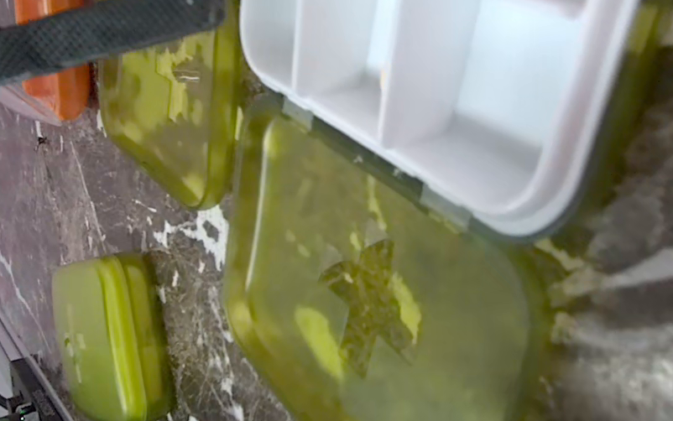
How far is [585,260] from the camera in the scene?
90 mm

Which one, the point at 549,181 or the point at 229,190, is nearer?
the point at 549,181

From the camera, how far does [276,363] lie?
175 mm

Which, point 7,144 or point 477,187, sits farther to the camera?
point 7,144

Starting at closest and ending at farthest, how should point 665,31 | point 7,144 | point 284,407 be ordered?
point 665,31
point 284,407
point 7,144

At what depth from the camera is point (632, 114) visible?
77 mm

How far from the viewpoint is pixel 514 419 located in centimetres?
10.5

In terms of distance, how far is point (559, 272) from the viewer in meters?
0.094

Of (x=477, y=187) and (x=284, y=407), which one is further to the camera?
(x=284, y=407)

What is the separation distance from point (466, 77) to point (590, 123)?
3.0cm

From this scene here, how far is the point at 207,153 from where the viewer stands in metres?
0.197

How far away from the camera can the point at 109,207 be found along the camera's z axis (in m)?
0.296

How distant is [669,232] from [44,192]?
40.4 centimetres

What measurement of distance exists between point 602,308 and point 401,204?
4.9 cm

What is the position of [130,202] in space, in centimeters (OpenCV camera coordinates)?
(-8.9, -0.4, 27.0)

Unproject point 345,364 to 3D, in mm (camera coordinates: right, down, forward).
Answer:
(4, 37, 149)

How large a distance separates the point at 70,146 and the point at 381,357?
0.262m

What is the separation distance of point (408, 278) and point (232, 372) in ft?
0.341

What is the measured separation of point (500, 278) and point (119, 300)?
0.609ft

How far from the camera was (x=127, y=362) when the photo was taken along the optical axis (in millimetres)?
246

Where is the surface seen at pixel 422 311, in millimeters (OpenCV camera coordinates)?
(20, 21, 122)

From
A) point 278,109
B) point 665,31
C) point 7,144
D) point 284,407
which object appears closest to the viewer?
point 665,31

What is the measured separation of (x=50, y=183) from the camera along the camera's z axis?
386 millimetres
